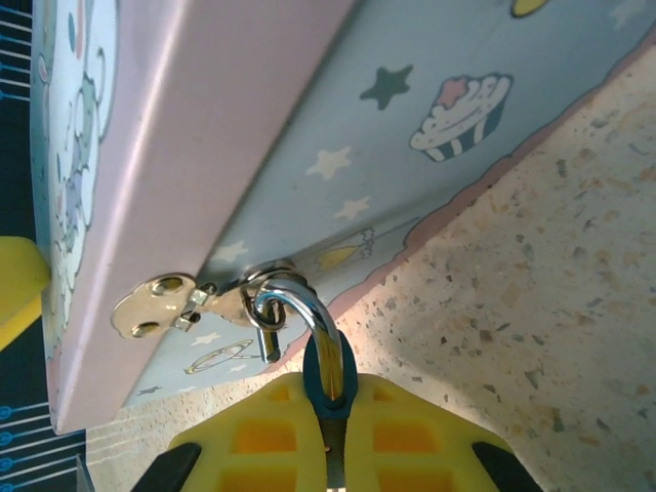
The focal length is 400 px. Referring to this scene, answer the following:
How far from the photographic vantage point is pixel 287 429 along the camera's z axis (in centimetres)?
7.1

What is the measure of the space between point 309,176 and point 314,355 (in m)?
0.042

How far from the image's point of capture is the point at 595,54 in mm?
63

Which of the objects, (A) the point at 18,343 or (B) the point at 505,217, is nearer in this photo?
(B) the point at 505,217

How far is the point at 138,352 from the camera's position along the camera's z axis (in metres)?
0.089

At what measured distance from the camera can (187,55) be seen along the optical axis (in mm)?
40

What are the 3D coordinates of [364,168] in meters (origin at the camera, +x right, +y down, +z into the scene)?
(0.006, -0.013, 0.066)

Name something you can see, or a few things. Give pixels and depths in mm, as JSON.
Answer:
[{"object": "padlock", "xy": [330, 374], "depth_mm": 80}]

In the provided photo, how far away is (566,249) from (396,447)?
0.050 m

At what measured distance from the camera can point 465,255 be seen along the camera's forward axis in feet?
0.311

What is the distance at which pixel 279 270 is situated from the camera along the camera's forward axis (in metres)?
0.083

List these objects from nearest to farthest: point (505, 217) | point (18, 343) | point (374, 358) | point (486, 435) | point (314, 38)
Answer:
point (314, 38)
point (486, 435)
point (505, 217)
point (374, 358)
point (18, 343)

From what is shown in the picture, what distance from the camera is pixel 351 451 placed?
0.062 meters

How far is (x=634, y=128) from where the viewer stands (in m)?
0.069

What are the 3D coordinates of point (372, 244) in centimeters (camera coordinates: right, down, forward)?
(1.0, -0.1, 9.2)

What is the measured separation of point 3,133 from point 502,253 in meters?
0.662

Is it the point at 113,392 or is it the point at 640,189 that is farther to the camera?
the point at 113,392

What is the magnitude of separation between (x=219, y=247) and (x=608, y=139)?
0.072 meters
